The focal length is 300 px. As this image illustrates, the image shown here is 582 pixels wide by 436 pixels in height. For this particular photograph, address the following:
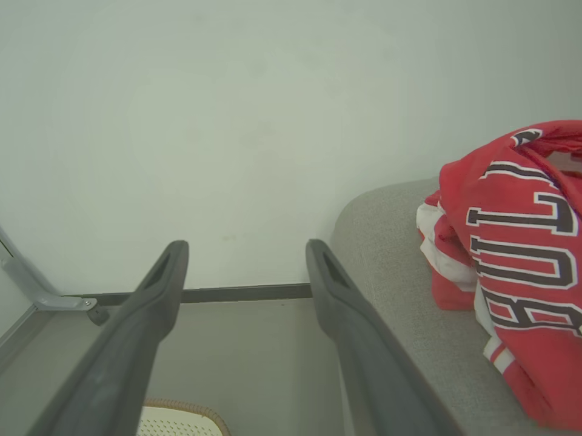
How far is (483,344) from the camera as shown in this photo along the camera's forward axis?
0.804ft

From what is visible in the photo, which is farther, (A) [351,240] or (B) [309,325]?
(B) [309,325]

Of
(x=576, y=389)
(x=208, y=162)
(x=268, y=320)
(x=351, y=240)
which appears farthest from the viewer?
(x=268, y=320)

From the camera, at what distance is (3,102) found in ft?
1.750

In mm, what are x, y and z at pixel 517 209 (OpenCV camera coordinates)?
(136, -5, 190)

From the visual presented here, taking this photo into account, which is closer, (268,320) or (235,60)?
(235,60)

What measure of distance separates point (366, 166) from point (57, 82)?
600mm

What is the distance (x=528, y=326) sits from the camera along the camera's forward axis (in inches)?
7.38

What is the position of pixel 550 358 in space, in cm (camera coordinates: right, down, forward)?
(15.3, 8.3, 17.8)

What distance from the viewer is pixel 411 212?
421 millimetres

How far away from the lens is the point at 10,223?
69.1cm

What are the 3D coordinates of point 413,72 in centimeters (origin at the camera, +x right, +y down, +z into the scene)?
(18.9, -22.6, 49.2)

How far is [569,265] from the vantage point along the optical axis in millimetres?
173

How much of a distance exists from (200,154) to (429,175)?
1.428ft

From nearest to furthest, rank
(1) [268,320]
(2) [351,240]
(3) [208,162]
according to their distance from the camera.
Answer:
(2) [351,240]
(3) [208,162]
(1) [268,320]

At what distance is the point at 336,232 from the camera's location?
53.3cm

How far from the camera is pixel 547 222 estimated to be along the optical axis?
0.180 meters

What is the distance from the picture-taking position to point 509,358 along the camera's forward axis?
0.200m

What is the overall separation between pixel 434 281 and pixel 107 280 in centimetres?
83.4

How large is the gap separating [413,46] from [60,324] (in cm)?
109.3

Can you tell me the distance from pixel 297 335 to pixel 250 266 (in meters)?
0.202

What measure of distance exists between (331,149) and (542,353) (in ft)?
1.446
